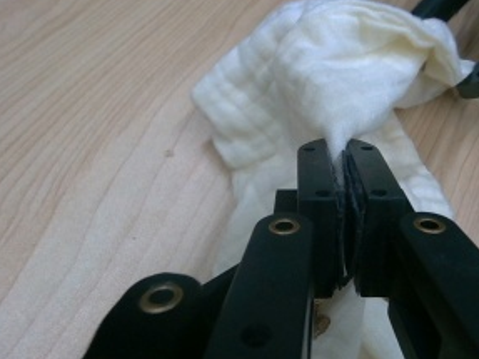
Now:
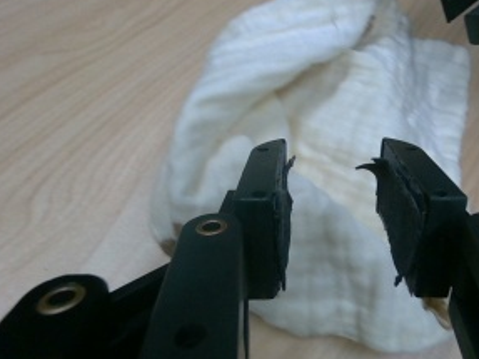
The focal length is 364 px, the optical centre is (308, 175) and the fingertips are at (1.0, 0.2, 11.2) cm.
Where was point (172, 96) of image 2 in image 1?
[91, 103]
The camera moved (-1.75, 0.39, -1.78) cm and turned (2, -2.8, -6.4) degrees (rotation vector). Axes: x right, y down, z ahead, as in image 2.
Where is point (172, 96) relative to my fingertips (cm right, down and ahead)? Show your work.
Match in image 1: (91, 103)
Lens distortion: small
Without the rotation = (91, 103) rotated by (-2, 2.8, 6.4) degrees = (124, 96)
Disparity in x = 124 - 172 = -48 px
Pixels from centre = 124 - 308 = -184 px
Depth = (focal length * move right - pixels from centre * move ahead) / disparity = (364 * (-1.75) - (-184) * (-1.78)) / (-48) = (-637 - 327.52) / (-48) = -964.52 / (-48) = 20.1 cm
Right of the camera = (x - centre x) * depth / focal length = (172 - 308) * 20.1 / 364 = -7.5 cm
Down from the camera = (y - centre y) * depth / focal length = (96 - 175) * 20.1 / 364 = -4.4 cm
From the fingertips = (right, down, depth) - fingertips = (-7.5, -4.4, 20.1) - (1.0, 0.2, 11.2) = (-8.5, -4.6, 8.9) cm
Between the fingers? no
